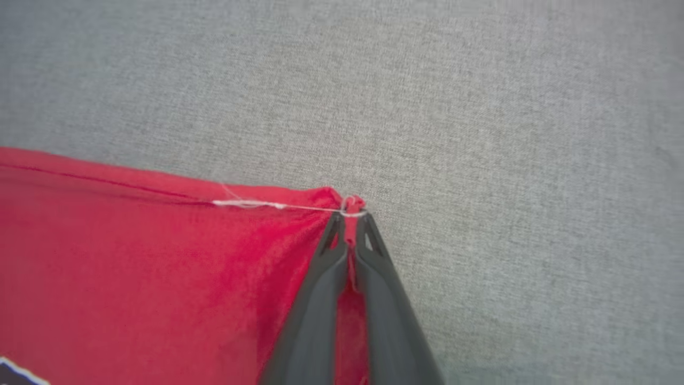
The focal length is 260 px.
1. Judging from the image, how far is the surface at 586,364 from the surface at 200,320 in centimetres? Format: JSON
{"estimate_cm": 17.1}
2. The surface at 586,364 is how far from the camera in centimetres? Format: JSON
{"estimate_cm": 10.8}
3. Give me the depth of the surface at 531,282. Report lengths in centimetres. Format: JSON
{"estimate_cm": 11.5}
